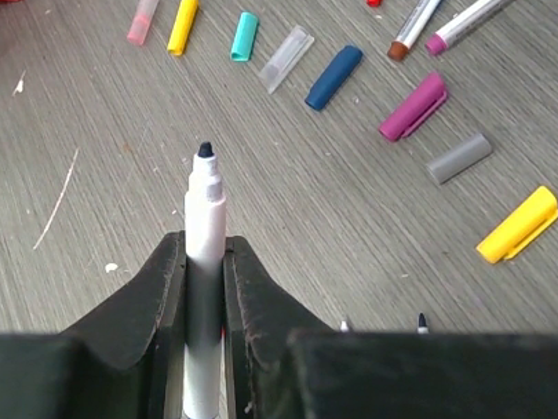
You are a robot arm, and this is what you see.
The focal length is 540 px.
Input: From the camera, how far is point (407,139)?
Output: 0.302m
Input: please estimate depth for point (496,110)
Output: 0.290m
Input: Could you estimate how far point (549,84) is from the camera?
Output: 0.285m
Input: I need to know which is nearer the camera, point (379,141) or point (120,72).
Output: point (379,141)
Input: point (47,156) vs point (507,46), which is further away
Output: point (47,156)
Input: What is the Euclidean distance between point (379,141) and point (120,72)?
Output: 0.200m
